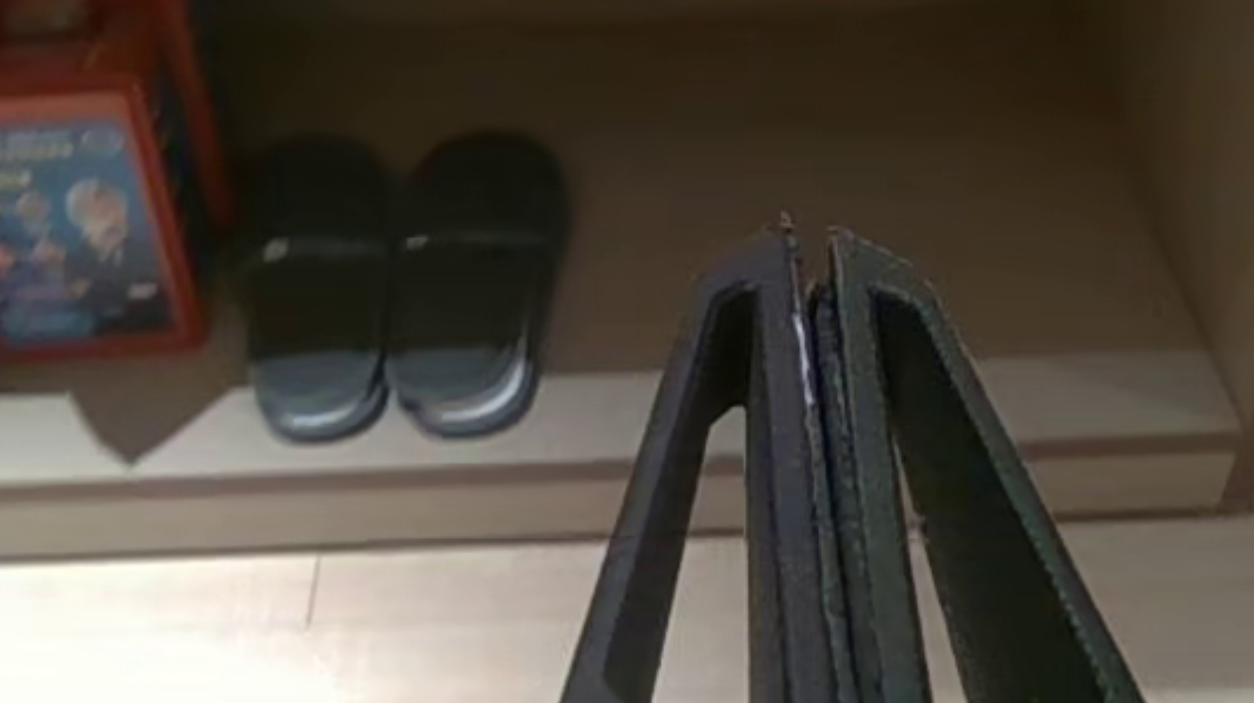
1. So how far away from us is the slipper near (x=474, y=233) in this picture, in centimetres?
Roughly 101.6 cm.
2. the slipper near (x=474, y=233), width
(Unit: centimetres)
Just about 10.1 cm.
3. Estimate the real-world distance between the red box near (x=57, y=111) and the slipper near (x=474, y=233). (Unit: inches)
I'd say 10.7 in.
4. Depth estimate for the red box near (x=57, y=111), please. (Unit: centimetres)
It's 86.2 cm away.
